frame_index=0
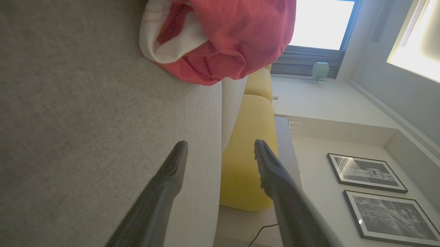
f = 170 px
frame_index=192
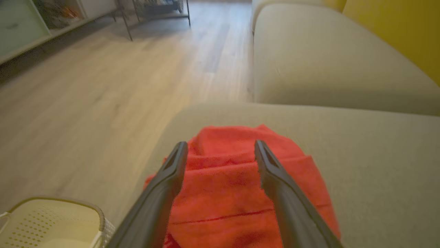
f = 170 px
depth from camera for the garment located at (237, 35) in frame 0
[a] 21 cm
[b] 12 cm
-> b
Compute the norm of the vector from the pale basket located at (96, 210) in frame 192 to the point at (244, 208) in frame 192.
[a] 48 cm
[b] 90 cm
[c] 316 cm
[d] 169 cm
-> a
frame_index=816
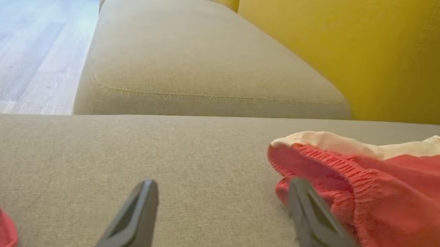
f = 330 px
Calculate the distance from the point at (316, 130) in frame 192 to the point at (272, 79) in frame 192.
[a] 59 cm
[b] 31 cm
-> b
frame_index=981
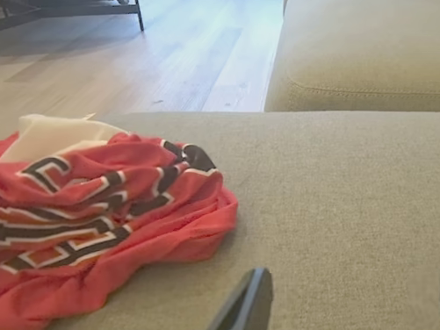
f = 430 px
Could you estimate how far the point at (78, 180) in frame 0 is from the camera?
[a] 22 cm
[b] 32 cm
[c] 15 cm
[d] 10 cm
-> d
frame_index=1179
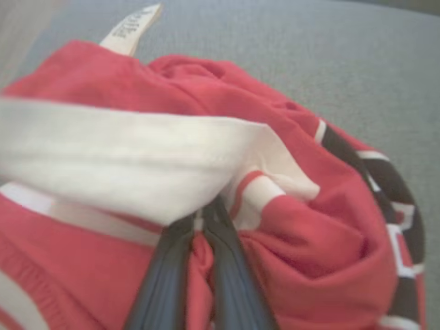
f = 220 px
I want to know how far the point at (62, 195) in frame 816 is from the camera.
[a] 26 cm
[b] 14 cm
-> a
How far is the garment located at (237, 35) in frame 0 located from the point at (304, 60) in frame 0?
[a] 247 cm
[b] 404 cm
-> b
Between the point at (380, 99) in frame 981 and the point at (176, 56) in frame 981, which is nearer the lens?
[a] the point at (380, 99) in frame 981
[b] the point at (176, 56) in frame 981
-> a
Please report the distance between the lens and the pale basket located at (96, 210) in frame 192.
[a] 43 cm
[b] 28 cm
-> a
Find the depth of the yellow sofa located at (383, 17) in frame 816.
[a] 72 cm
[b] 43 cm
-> a
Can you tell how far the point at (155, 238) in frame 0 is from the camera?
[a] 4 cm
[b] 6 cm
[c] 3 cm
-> b
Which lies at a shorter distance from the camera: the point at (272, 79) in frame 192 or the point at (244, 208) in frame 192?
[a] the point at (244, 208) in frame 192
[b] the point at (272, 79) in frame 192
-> a
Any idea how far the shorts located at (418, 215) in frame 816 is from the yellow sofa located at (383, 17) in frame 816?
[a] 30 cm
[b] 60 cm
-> b
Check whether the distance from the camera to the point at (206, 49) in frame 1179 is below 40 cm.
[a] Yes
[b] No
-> a
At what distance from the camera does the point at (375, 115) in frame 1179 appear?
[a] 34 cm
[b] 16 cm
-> b
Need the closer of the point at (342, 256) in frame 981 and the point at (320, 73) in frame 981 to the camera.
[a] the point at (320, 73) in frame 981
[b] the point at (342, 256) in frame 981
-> b
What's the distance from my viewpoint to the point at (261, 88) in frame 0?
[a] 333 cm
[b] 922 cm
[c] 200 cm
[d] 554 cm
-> c
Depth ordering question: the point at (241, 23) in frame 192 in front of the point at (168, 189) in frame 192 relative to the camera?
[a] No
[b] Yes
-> a
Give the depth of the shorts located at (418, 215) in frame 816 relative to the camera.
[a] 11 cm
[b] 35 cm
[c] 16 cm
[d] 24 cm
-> d
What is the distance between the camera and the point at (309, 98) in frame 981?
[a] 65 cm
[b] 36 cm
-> a
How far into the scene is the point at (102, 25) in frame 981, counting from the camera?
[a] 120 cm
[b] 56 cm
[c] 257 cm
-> c
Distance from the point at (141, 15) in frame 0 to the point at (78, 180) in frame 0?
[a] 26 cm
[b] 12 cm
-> b
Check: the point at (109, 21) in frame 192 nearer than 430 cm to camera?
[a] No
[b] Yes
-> b
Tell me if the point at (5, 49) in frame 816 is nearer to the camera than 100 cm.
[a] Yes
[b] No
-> b
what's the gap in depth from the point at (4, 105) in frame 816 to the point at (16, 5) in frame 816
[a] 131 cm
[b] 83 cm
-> a
